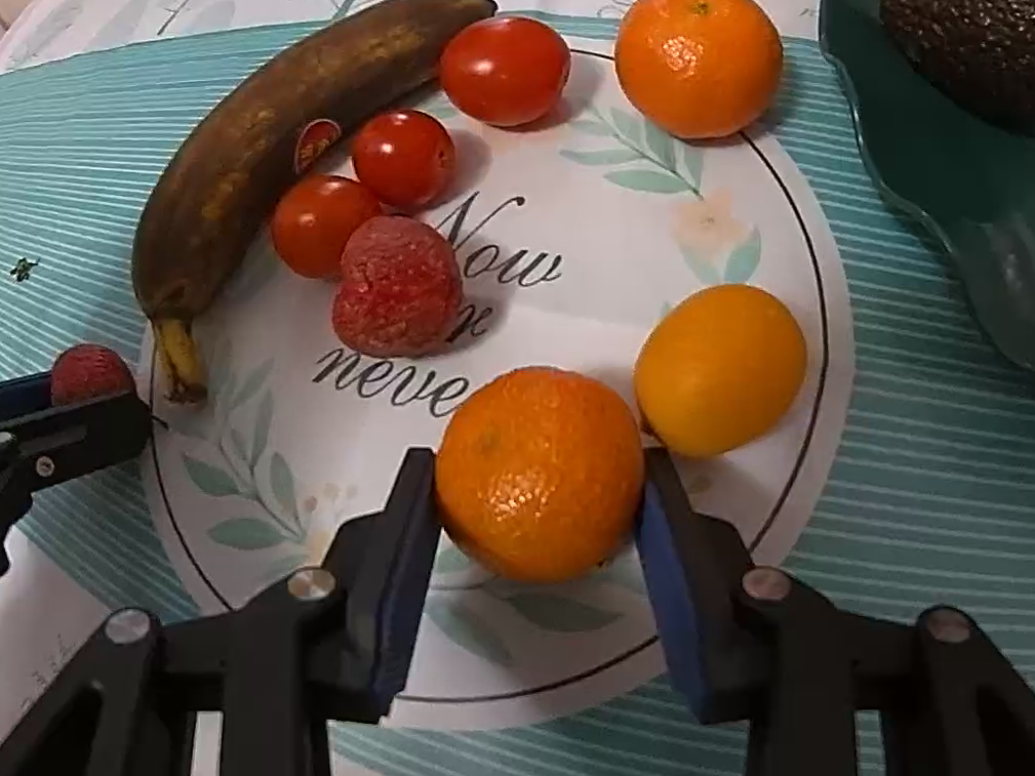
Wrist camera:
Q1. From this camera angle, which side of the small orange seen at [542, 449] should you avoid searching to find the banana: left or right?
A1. right

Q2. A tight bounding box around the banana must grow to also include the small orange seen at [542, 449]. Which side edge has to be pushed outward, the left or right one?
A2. right

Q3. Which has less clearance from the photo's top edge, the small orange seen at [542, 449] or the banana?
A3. the banana

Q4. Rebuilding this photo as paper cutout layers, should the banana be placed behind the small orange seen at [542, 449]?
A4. yes

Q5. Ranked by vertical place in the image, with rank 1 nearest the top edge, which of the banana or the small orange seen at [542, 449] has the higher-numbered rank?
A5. the small orange

